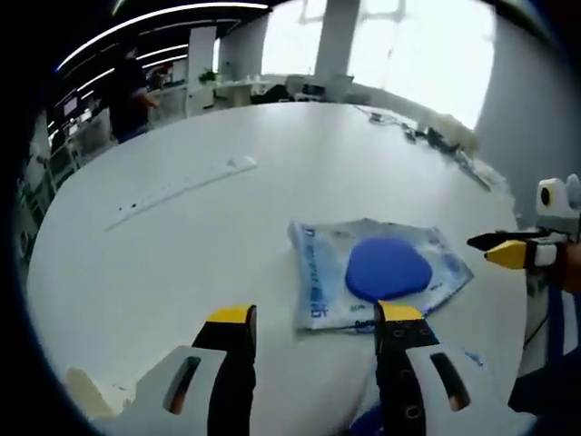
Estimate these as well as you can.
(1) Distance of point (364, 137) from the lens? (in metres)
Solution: About 0.549m.
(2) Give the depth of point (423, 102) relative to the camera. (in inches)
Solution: About 60.2in.
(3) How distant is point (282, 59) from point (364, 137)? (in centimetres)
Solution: About 348.4cm.
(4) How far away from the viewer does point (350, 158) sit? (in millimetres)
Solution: About 407mm.
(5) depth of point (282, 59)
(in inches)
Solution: About 101.0in.
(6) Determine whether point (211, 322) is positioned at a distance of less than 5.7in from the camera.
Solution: Yes.
